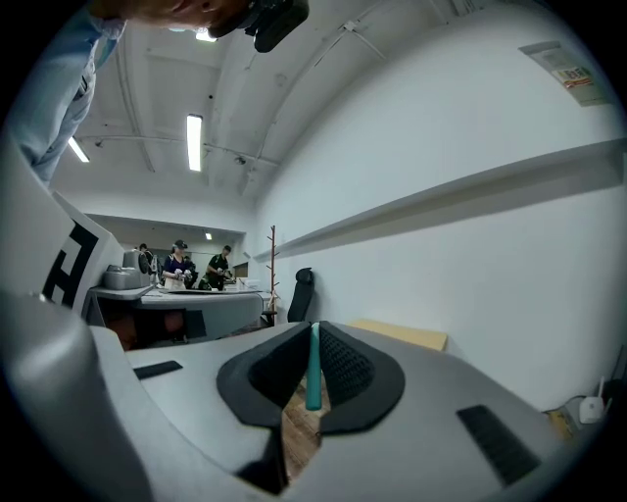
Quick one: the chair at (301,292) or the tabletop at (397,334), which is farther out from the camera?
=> The chair, by depth.
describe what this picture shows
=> A fisheye gripper view of a white-walled room, with a thin teal stick between the black jaws and people working at desks in the background.
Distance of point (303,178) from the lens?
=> It's about 1.73 m away.
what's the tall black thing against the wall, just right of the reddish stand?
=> a black office chair
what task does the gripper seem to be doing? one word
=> grasping
